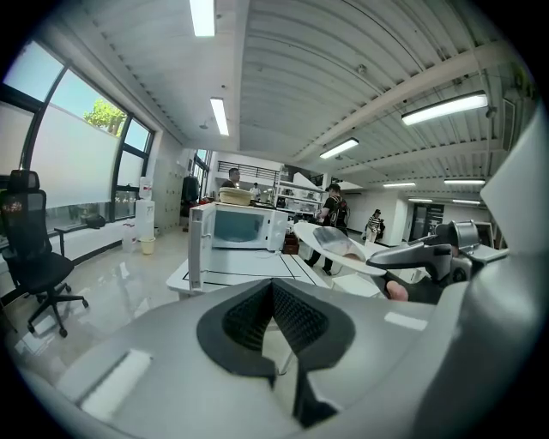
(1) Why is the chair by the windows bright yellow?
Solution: It isn't yellow; the chair by the windows is black.
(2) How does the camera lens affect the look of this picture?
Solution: The wide fisheye lens bends straight lines and leaves the corners dark.
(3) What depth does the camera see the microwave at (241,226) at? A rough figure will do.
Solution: About 75 centimetres.
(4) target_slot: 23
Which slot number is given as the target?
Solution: Slot 23
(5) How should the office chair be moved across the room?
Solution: Push it gently by its backrest so that it rolls on its wheels without tipping.
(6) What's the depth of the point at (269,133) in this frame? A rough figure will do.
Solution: About 284 centimetres.
